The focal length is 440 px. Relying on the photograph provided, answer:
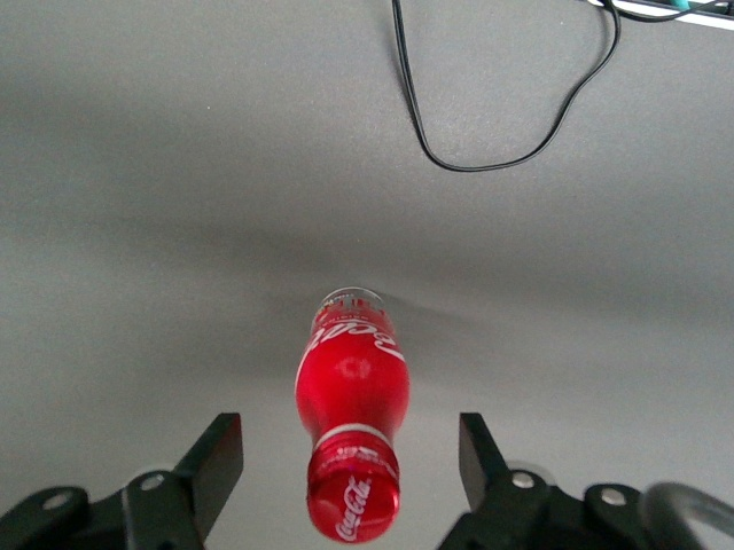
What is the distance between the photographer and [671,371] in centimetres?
32.4

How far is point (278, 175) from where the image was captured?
11.22 inches

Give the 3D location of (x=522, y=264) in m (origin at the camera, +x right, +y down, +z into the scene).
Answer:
(0.103, -0.008, 0.304)

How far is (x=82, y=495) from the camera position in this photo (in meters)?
0.098

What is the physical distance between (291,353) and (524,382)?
0.550ft

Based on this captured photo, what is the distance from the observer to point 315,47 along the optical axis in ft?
0.898

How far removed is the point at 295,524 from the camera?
1.071 ft

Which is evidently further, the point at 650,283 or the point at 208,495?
the point at 650,283

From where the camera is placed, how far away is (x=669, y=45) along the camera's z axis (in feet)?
0.939

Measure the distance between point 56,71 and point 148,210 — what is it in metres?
0.097

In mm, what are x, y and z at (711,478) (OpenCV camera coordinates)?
(264, 158, 341)

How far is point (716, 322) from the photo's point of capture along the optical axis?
320mm

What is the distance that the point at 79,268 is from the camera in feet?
0.941

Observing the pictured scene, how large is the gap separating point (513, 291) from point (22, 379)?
340 millimetres

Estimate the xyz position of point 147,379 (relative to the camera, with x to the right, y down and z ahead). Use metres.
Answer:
(-0.154, 0.072, 0.302)

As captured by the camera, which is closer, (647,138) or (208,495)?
(208,495)

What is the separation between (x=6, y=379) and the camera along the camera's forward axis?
296mm

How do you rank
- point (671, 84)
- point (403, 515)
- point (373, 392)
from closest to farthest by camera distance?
point (373, 392) < point (671, 84) < point (403, 515)

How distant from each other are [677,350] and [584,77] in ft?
0.678

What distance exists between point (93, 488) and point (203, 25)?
0.323 meters

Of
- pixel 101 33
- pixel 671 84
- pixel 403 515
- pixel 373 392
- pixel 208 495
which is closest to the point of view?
pixel 208 495

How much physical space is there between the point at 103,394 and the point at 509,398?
0.936ft

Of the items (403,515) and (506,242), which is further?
(403,515)
